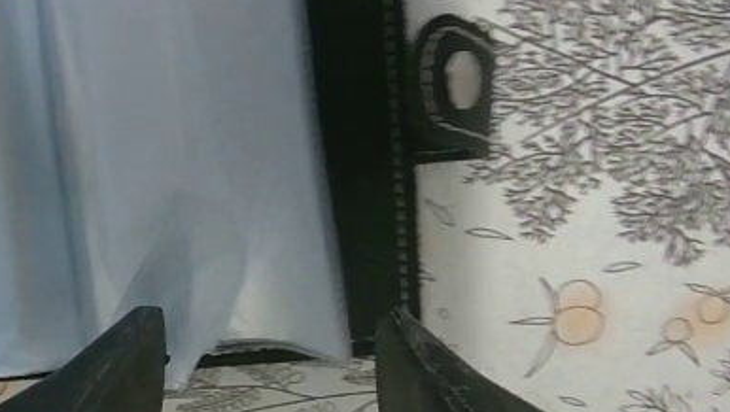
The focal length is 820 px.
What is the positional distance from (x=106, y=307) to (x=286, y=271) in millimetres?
40

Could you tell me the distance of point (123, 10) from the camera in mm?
159

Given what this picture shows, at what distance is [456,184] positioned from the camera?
0.181m

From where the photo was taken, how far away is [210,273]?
0.170 metres

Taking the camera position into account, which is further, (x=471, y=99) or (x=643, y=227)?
(x=643, y=227)

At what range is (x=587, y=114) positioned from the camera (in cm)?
18.3

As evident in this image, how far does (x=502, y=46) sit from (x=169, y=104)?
0.072m

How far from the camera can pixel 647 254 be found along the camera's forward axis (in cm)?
18.7

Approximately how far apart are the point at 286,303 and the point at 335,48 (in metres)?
0.055

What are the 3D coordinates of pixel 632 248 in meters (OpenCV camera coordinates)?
(0.058, 0.010, 0.187)

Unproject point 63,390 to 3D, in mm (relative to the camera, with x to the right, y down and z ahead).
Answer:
(-38, 23, 99)

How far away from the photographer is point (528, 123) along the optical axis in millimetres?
182

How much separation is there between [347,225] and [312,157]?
16 mm

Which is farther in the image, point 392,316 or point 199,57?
point 199,57

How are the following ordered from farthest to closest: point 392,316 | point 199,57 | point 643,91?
point 643,91, point 199,57, point 392,316

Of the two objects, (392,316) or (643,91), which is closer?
(392,316)

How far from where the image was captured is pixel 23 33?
157 millimetres

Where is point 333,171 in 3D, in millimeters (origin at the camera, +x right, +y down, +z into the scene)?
(-7, -7, 174)

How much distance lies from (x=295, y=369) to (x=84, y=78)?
0.255 feet

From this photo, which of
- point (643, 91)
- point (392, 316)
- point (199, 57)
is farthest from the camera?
point (643, 91)

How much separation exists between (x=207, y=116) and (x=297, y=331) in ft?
0.165

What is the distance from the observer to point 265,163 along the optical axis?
170mm

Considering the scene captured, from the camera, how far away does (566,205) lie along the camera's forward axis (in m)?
0.184
